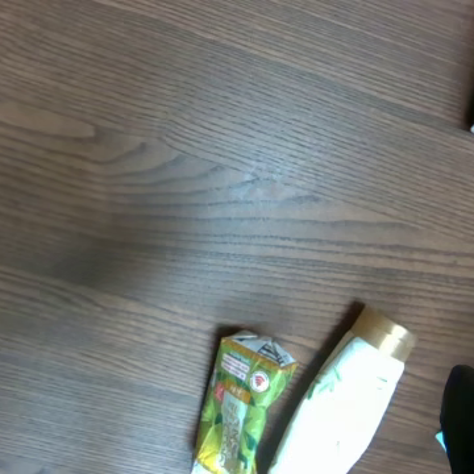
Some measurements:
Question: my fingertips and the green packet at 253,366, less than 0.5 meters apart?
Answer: Yes.

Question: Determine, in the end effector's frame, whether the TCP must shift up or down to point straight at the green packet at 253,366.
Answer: Down.

